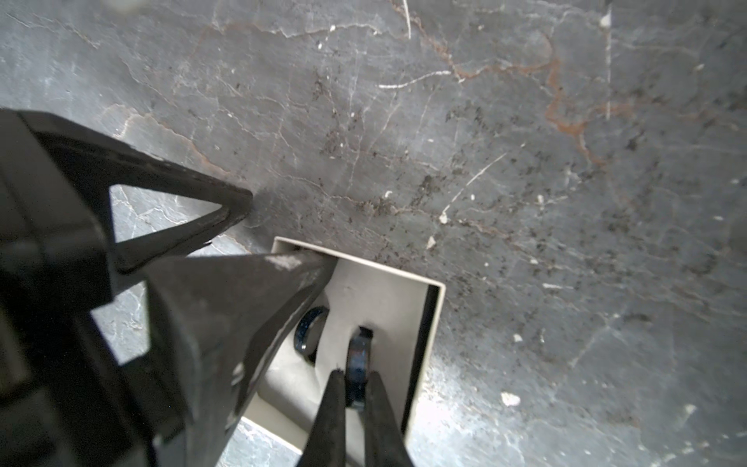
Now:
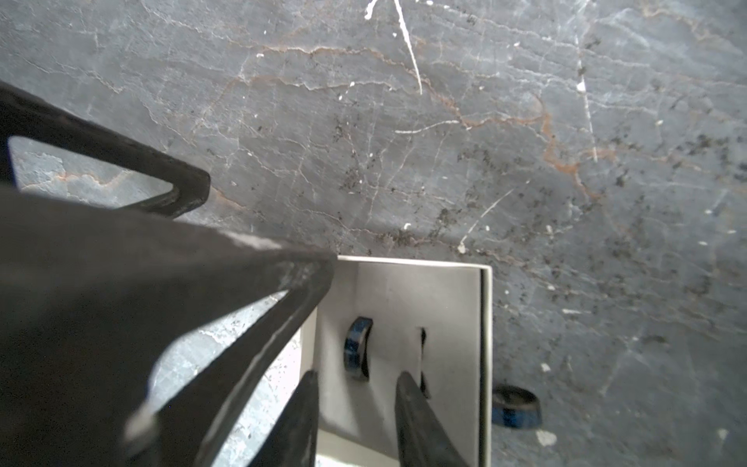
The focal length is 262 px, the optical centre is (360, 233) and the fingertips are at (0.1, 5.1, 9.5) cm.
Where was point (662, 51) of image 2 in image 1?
out of view
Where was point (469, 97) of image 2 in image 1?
[465, 41]
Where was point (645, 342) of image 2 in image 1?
[626, 319]
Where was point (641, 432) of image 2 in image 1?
[605, 401]
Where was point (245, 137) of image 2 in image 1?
[224, 96]
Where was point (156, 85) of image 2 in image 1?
[132, 38]
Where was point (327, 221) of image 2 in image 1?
[308, 187]
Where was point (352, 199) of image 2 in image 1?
[333, 164]
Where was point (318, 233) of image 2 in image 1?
[299, 200]
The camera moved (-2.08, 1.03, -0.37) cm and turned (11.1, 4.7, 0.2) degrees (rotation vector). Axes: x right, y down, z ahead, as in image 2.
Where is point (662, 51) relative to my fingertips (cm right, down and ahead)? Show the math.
In image 1: out of view, so can't triangulate
Depth by eye ~ 12.3 cm
Right of the camera ~ 14.2 cm
Down from the camera ~ -8.0 cm
From the fingertips = (right, down, depth) - fingertips = (14.2, -8.0, 12.3) - (0.1, 5.1, 9.5) = (14.1, -13.1, 2.8) cm
Is that point where the fingertips would close? no
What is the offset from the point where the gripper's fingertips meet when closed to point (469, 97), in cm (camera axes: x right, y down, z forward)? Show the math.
In image 1: (465, 41)
Lens distortion: small
With the camera's turn undone = (465, 41) rotated by (-11.1, -4.7, -0.2) degrees = (431, 114)
Shift in x = 431 - 469 = -38 px
Pixels from centre = 431 - 360 = 71 px
Depth = (focal length * move right - pixels from centre * move ahead) / shift = (262 * (-2.08) - 71 * (-0.37)) / (-38) = (-544.96 - (-26.27)) / (-38) = -518.69 / (-38) = 13.6 cm
Right of the camera ~ 5.7 cm
Down from the camera ~ -6.7 cm
From the fingertips = (right, down, depth) - fingertips = (5.7, -6.7, 13.6) - (0.1, 5.1, 9.5) = (5.6, -11.8, 4.1) cm
Is that point where the fingertips would close? no
